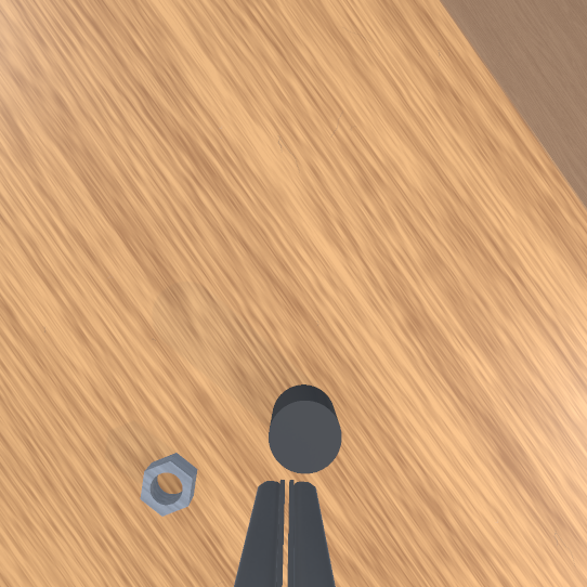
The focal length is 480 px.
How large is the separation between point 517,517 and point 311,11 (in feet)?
0.75

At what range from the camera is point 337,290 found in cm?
20.0

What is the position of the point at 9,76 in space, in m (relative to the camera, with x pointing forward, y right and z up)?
(0.199, -0.118, 0.090)

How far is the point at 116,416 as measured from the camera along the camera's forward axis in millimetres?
200

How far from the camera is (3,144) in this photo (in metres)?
0.20

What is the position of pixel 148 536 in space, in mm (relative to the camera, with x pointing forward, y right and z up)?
(200, -60, -101)

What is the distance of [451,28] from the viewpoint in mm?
199

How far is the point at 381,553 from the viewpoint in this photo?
0.657ft

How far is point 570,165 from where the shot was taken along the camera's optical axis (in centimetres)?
102.0

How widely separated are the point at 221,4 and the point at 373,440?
192mm

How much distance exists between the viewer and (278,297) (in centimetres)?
20.0

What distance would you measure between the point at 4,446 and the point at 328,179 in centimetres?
17.5

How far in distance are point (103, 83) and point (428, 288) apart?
0.16 m

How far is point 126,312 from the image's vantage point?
200 mm

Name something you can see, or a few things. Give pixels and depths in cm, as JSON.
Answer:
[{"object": "nut", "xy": [162, 497], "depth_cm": 19.5}, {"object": "cap", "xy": [304, 430], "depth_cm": 17.1}]
